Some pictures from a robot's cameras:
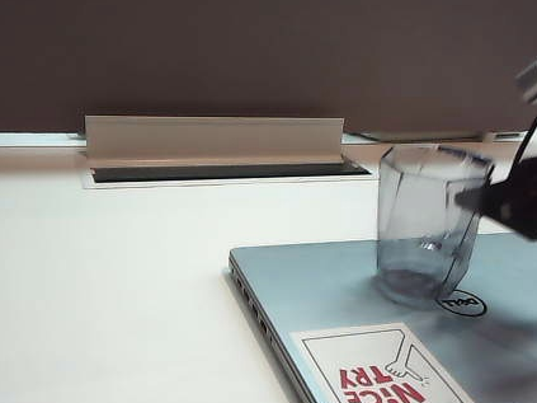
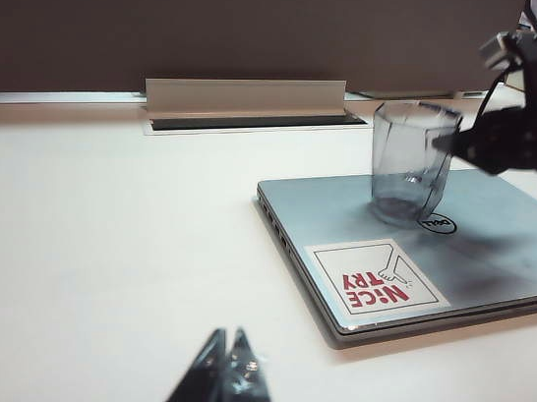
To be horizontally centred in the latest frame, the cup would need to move left.
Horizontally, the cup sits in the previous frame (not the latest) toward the right.
